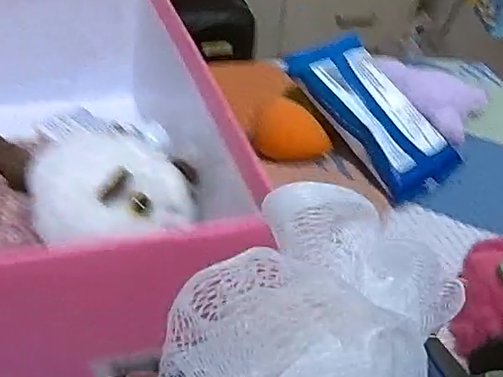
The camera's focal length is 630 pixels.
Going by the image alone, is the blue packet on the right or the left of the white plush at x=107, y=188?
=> right
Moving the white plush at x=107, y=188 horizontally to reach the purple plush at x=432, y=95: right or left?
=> right
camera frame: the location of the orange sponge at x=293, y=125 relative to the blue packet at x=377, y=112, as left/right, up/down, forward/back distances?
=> 2.3 inches to the left; 0.4 inches down; 0.7 inches back
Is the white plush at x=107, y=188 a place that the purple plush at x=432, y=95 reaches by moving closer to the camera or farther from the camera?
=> closer
